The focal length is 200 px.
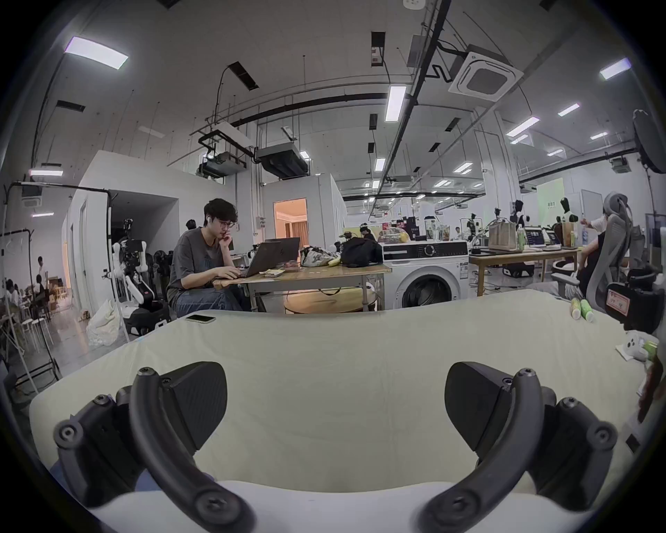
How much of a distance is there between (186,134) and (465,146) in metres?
9.271

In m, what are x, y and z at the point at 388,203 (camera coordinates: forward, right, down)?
(7.418, 2.203, -2.551)

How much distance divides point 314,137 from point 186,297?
7108 millimetres

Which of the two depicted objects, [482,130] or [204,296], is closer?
[204,296]

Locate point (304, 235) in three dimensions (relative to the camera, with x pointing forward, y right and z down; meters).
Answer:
(6.648, -0.990, -1.097)

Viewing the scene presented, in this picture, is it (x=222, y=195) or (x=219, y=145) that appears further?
(x=222, y=195)

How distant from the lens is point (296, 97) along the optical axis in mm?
3844

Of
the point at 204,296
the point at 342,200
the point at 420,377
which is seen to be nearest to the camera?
the point at 420,377

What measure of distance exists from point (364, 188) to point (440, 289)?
726.5cm

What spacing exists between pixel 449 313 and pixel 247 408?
0.769m

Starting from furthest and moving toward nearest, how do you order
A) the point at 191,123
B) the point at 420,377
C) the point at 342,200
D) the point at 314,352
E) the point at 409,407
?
the point at 342,200
the point at 191,123
the point at 314,352
the point at 420,377
the point at 409,407

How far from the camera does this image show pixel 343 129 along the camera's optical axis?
19.349 ft

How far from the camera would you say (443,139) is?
6207 millimetres

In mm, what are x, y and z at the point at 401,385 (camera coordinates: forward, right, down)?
(361, 147, 255)

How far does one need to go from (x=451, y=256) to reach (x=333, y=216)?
17.297ft

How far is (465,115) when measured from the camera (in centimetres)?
451.1

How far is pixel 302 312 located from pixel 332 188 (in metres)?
5.560

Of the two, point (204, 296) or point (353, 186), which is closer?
point (204, 296)

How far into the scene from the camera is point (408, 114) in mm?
3264

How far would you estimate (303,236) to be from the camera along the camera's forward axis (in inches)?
261.05

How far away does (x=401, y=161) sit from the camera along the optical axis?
7.295m

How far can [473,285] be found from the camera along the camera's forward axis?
108.30 inches

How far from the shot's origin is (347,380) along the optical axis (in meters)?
0.404
